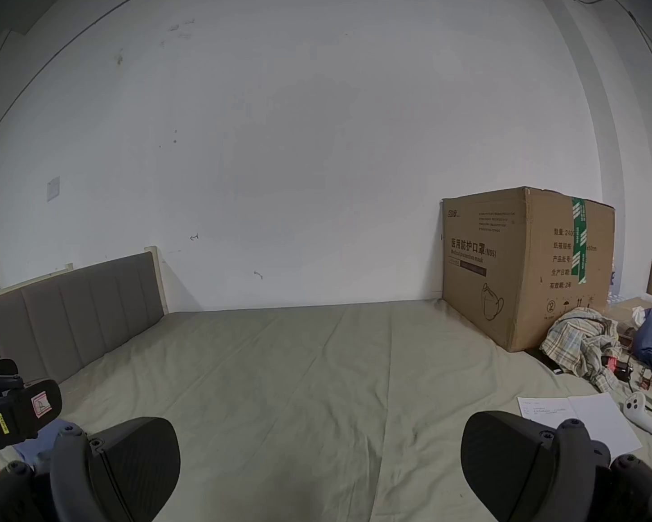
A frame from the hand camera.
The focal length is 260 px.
Compute the depth of the point at column 366, row 266 in camera coordinates. In centimetres, please. Return JSON. -> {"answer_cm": 121.2}
please estimate depth for the point at column 383, row 299
In centimetres, please. Return JSON. -> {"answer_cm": 123.6}
How far away from the viewer does the point at column 159, row 445 sit? In centimetres, please. Return JSON. -> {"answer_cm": 5.9}
Distance of the point at column 187, row 286 from the lens? In centimetres, please. Return JSON. -> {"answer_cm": 125.7}
